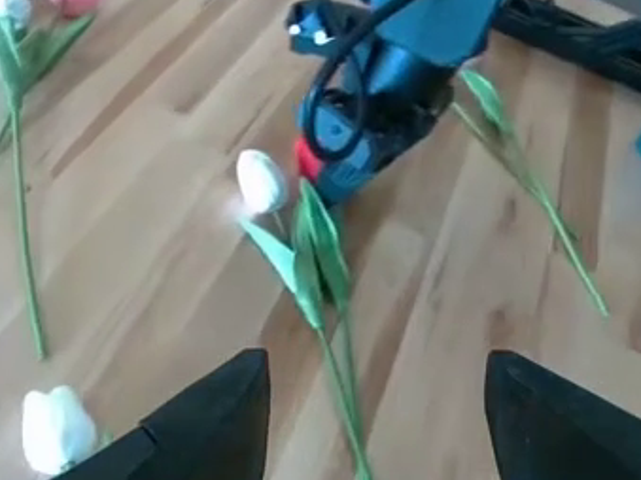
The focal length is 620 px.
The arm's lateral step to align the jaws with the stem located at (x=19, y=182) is 9 inches to the left.
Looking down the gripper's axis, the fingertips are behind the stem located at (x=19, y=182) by 13 inches.
